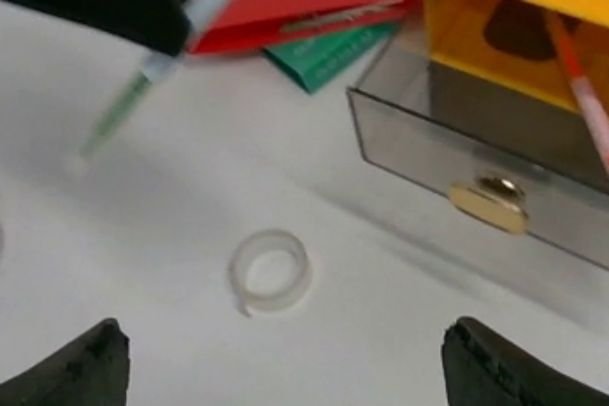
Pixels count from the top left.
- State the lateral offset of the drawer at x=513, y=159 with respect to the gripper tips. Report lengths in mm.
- 97 millimetres right
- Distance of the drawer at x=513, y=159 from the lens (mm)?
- About 293 millimetres
